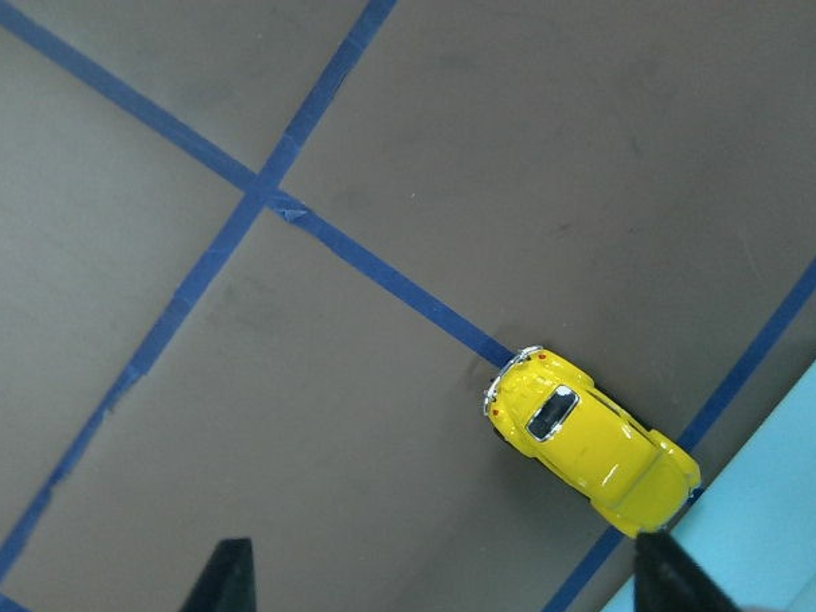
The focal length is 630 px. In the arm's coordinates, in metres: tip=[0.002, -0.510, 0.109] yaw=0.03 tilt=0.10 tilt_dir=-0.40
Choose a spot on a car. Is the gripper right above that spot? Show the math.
Car: pixel (545, 406)
Going straight down, the gripper lands at: (398, 415)
Offset right in the picture ≈ 0.055 m
Offset up in the picture ≈ 0.010 m
Picture right, in the arm's axes = (cos(yaw), sin(yaw)) = (cos(0.03), sin(0.03)) = (1.000, 0.030)
Picture up, in the arm's axes = (-sin(yaw), cos(yaw)) = (-0.030, 1.000)
Move = offset right · picture right + offset up · picture up = 0.055 · (1.000, 0.030) + 0.010 · (-0.030, 1.000) = (0.055, 0.012) m
New position = tip + move = (0.002, -0.510) + (0.055, 0.012) = (0.057, -0.498) m
Distance to move = √(0.055² + 0.012²) = 0.056 m
Lined up (within 0.02 m)? 0.056 ≥ 0.02, so no
